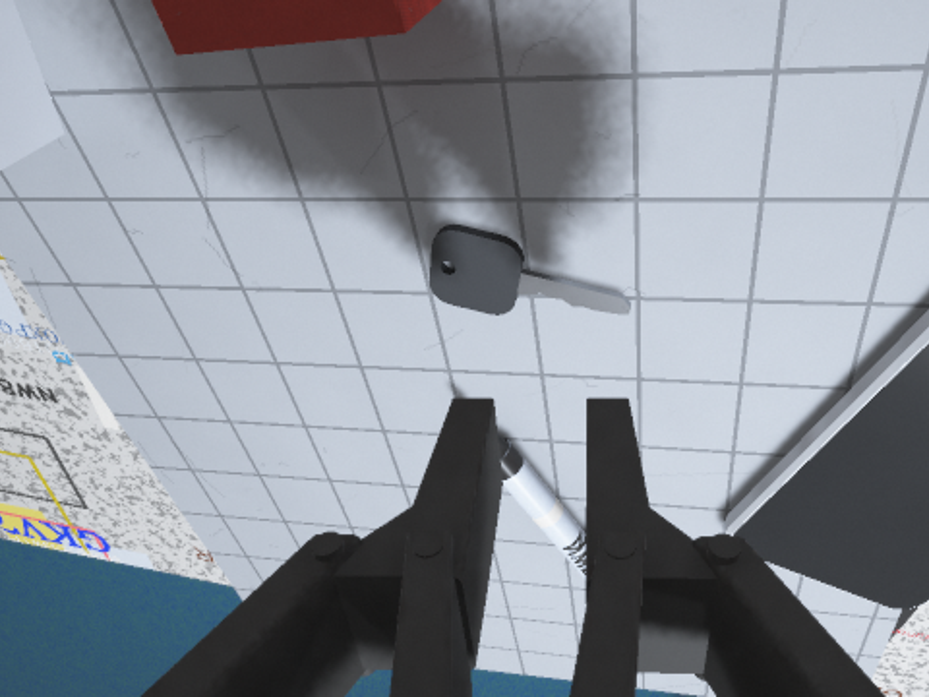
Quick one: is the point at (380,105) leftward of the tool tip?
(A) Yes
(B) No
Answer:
(A)
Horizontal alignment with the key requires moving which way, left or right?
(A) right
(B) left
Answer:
(B)
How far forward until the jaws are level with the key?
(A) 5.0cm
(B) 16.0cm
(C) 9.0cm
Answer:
(A)
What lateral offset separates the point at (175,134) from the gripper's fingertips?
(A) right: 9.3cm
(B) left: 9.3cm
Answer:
(B)
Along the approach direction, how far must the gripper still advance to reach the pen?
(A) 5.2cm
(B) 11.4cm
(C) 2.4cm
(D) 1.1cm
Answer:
(A)
